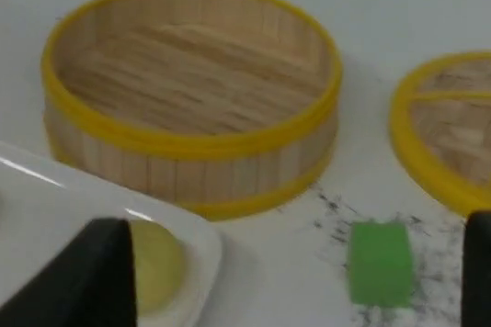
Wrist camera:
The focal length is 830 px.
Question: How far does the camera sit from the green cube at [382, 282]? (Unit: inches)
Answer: Approx. 19.6 in.

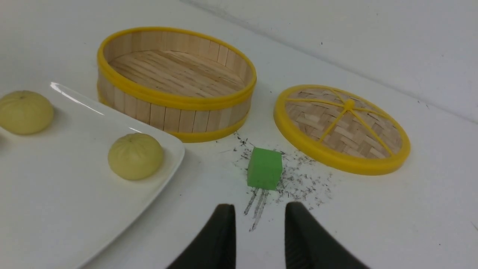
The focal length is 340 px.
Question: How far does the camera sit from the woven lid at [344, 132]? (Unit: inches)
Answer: Approx. 19.5 in.

